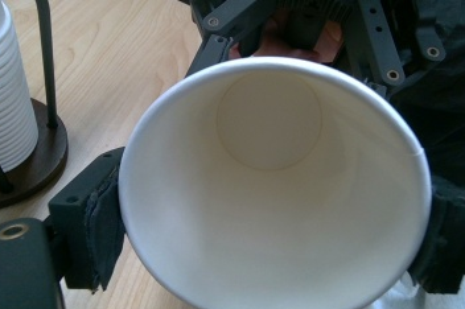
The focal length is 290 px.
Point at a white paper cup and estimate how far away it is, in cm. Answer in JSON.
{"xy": [299, 243], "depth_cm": 8.6}
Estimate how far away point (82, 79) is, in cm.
29.5
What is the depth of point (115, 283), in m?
0.19
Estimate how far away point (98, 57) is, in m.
0.32
